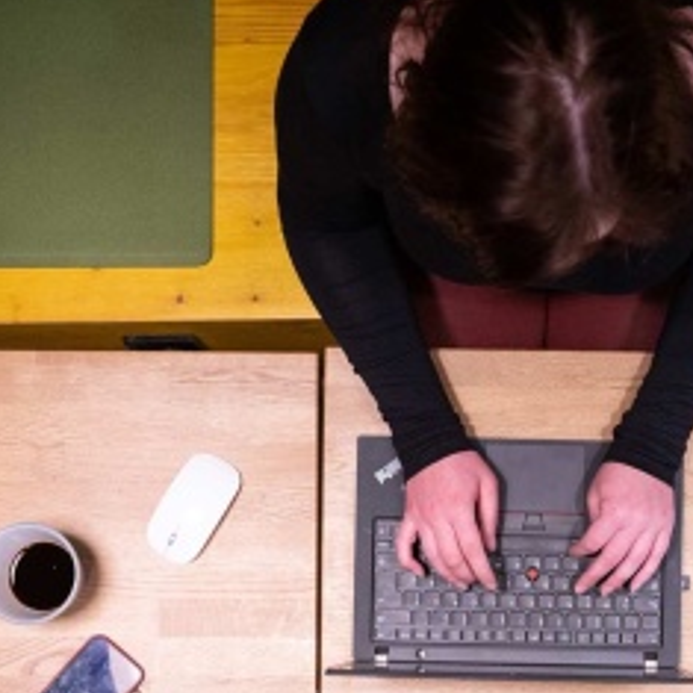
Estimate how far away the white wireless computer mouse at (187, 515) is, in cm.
139.0
